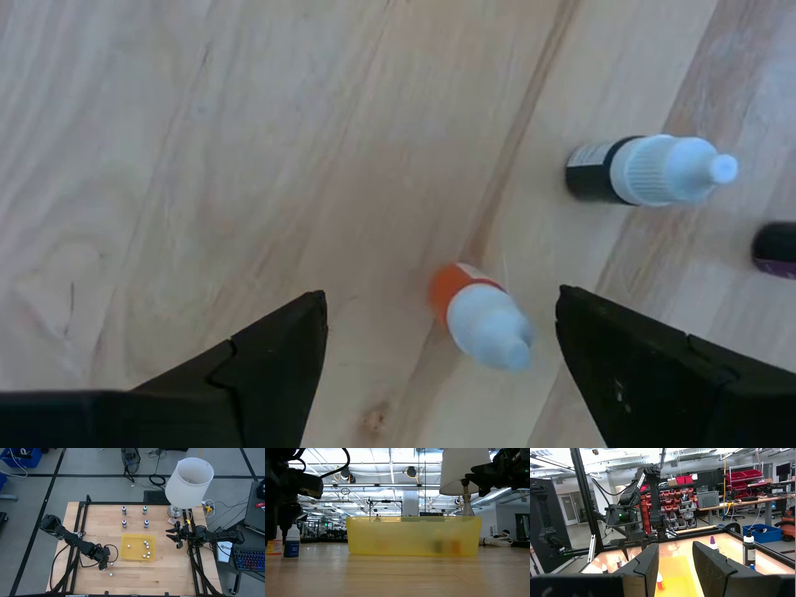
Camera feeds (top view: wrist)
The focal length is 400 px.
Lateral shift needed to align the end effector with the orange-bodied bottle at (479, 316)? 0.9 cm right
What translation of the gripper, in its own frame, lands the fingertips on the dark-bodied bottle at (646, 168)? 5.1 cm right, 3.6 cm up and 0.2 cm forward
